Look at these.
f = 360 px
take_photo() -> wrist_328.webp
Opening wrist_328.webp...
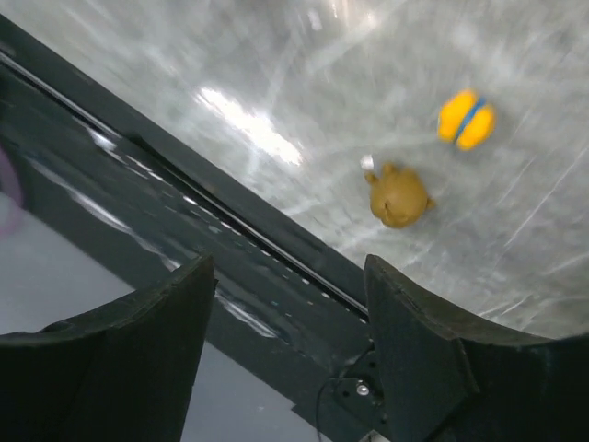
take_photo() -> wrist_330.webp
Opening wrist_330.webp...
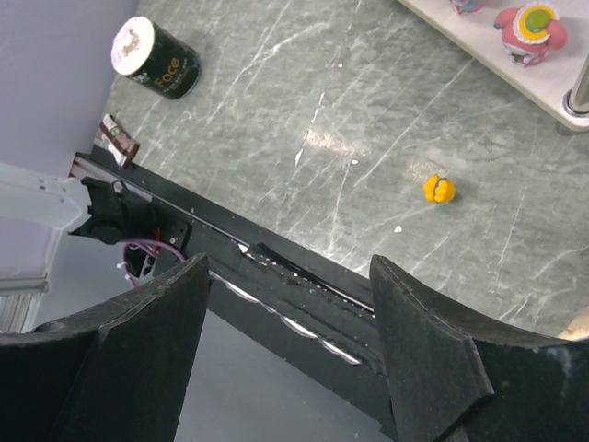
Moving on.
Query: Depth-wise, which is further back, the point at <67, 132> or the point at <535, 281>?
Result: The point at <67, 132>
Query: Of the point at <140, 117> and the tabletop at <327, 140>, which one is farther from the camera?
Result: The point at <140, 117>
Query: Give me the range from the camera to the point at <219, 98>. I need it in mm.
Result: Roughly 612 millimetres
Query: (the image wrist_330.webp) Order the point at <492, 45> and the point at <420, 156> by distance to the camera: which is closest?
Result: The point at <492, 45>
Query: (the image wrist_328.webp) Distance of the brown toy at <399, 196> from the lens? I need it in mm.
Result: Roughly 225 millimetres
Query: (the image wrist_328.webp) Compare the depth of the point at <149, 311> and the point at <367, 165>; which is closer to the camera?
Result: The point at <149, 311>
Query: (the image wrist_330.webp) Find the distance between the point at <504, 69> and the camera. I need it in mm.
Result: Roughly 349 millimetres
